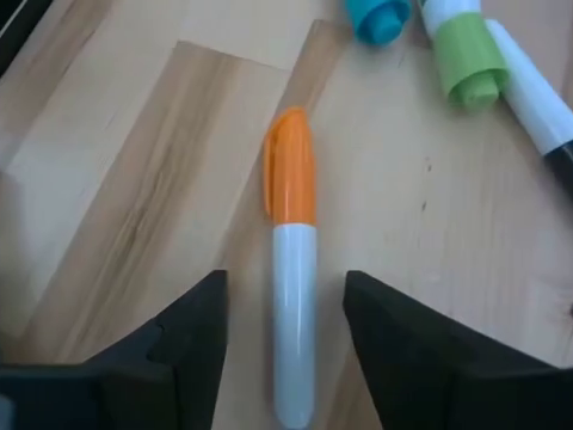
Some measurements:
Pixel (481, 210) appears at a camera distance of 4.3 inches.
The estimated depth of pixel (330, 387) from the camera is 3.6 inches.
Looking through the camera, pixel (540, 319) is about 4.0 inches away.
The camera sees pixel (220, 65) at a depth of 4.6 inches.
